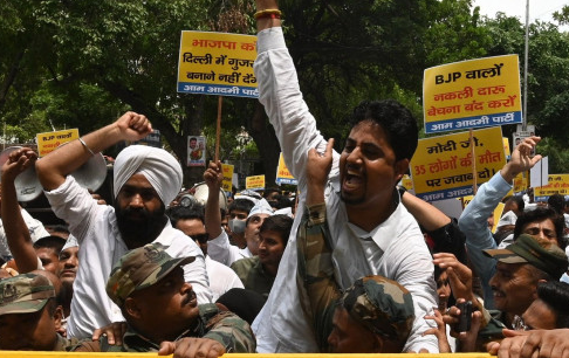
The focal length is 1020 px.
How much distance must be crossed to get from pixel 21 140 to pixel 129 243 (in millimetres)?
48190

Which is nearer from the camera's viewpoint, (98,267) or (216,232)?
(98,267)

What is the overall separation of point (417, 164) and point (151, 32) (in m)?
14.4

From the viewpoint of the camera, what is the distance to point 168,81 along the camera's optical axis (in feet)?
78.8

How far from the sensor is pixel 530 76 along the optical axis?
50.3 m

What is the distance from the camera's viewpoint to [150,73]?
77.4 ft

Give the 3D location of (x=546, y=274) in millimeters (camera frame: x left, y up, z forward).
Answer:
(-1061, -387, 4156)

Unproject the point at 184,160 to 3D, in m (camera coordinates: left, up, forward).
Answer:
(2.69, 0.49, 27.38)

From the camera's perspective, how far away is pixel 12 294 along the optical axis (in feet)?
11.9

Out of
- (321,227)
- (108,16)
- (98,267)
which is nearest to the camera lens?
(321,227)

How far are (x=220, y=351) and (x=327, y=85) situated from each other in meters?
31.4

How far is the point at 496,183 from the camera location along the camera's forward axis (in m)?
5.46

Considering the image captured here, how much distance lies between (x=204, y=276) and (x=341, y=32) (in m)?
28.5

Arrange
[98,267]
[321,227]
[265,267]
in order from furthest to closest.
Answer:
[265,267]
[98,267]
[321,227]

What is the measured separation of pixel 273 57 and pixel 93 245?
1191mm

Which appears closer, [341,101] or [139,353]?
[139,353]

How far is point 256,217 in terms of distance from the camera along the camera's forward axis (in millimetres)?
7949

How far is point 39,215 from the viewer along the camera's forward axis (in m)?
13.4

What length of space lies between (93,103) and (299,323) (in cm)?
2997

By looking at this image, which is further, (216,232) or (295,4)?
(295,4)

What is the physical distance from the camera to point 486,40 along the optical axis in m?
30.9

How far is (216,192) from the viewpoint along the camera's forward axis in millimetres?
6841

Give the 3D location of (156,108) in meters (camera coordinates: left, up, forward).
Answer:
(3.45, 1.91, 27.40)
